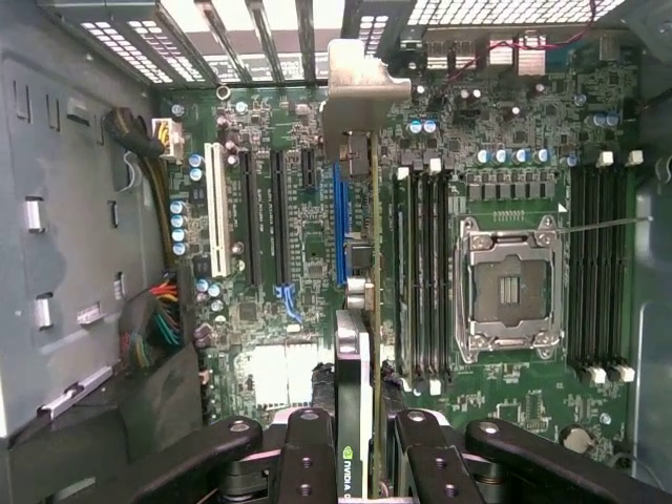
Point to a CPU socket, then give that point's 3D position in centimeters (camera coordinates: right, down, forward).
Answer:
[511, 285], at (12.3, 2.0, 28.7)

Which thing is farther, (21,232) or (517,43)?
(517,43)

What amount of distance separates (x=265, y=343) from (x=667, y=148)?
0.293 meters

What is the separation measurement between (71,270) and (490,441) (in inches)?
7.08

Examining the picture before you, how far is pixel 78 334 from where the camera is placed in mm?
184

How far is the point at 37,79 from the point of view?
0.164m

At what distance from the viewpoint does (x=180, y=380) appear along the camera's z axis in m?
0.233

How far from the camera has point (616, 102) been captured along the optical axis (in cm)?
28.0

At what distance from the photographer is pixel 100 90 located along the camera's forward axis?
209 millimetres

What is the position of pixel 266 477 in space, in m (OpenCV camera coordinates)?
(-0.016, 0.050, 0.094)

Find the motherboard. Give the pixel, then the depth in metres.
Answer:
(504,158), 0.272 metres

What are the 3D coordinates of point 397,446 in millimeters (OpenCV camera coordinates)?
(15, 47, 101)

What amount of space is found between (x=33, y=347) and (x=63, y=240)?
0.047m

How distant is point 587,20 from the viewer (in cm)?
23.8

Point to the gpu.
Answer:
(364, 316)

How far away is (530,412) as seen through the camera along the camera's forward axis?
300 millimetres

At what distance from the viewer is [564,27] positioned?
0.242 m

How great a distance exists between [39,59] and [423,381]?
0.271 meters

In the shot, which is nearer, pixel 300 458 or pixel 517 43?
pixel 300 458

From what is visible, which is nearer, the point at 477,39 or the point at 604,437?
the point at 477,39
